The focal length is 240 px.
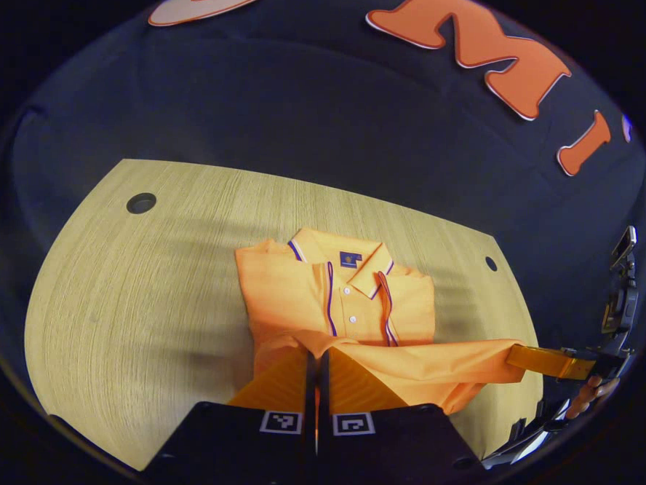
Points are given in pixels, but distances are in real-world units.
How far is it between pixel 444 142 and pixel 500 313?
1.493ft

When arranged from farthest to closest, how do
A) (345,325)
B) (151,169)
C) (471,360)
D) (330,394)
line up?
(151,169), (345,325), (471,360), (330,394)

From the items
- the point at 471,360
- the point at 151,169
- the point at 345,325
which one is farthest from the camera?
the point at 151,169

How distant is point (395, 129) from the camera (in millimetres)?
377

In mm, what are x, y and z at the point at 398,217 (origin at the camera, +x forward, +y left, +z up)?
(516, -174, 67)

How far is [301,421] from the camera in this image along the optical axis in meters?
0.060

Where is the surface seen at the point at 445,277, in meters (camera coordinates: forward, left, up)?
(0.429, -0.254, -0.078)

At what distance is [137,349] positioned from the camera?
0.572 ft

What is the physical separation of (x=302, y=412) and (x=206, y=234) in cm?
31.4

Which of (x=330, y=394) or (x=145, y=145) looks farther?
(x=145, y=145)

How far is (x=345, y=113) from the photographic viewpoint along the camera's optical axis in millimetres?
351

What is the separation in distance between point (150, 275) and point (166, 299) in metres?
0.048

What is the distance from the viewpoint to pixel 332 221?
43.1 cm

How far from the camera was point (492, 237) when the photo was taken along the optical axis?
2.097 ft

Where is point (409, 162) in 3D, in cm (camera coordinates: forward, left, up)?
(43.9, -18.1, 19.1)

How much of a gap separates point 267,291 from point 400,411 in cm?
24.1

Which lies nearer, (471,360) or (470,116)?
(471,360)

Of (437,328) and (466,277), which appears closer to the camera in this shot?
(437,328)

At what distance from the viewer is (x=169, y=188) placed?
356 mm

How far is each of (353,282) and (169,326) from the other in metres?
0.260

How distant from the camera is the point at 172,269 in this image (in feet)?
0.861

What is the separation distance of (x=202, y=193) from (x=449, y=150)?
0.498 meters

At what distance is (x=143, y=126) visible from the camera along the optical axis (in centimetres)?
30.8
